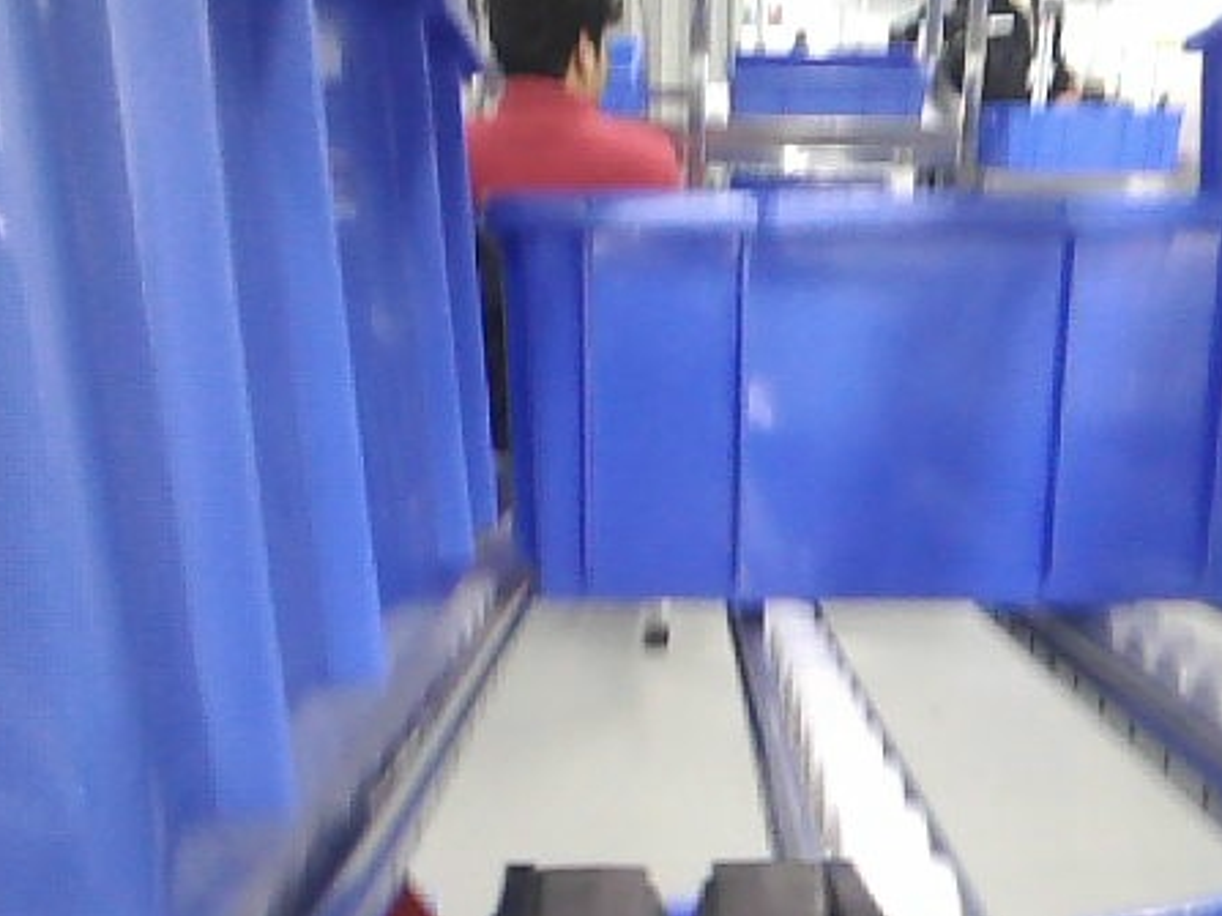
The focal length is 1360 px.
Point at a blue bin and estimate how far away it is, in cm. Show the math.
Pixel: (791, 392)
Edges: (892, 595), (899, 201)
Apparent span = sqrt((899 - 892)^2 + (595 - 201)^2) = 394 px
True span: about 17.0 cm
Depth = focal length * true span / apparent span = 1360 * 17.0 / 394 = 58.7 cm
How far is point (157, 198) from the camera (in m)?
0.216
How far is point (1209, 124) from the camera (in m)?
0.901
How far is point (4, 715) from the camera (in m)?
0.205
